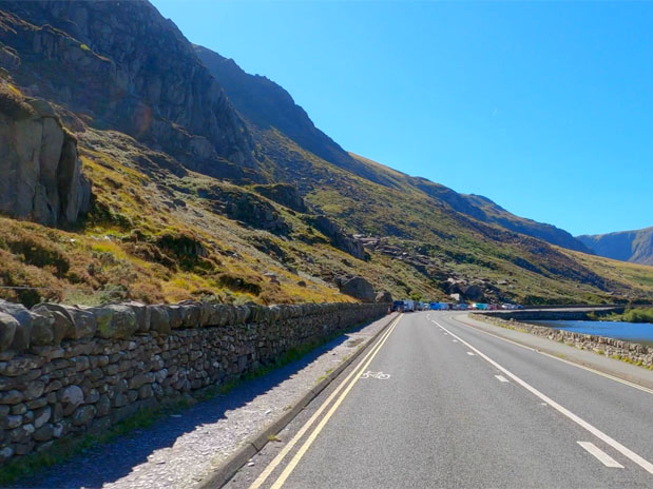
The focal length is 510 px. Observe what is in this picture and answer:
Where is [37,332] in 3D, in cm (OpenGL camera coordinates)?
(-321, -99, -625)

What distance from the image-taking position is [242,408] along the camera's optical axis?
10.0 metres

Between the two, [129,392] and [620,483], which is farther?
[129,392]

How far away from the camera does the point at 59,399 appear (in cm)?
673

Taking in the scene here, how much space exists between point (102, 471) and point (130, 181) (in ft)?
177

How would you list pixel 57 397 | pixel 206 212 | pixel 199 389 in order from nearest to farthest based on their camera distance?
pixel 57 397 → pixel 199 389 → pixel 206 212

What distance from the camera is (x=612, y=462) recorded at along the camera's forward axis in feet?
20.6

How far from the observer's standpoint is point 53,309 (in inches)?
270

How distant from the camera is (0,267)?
12.3 meters

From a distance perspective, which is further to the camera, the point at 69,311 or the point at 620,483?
the point at 69,311

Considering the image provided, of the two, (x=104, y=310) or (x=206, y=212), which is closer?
(x=104, y=310)

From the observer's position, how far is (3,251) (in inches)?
546

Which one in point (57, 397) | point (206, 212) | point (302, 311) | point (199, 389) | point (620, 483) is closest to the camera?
point (620, 483)

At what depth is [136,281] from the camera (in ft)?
58.8

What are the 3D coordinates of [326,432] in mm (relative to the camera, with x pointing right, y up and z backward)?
(29, -2999, -8178)

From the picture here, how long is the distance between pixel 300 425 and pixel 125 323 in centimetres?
323

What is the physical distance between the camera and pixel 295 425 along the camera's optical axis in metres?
8.76

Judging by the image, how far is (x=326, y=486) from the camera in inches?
223

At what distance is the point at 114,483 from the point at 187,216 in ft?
166

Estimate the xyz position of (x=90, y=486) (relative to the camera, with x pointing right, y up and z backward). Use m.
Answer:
(-2.47, -2.57, -5.81)

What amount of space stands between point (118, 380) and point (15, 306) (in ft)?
7.58

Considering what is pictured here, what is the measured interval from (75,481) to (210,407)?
167 inches

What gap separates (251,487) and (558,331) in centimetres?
3035
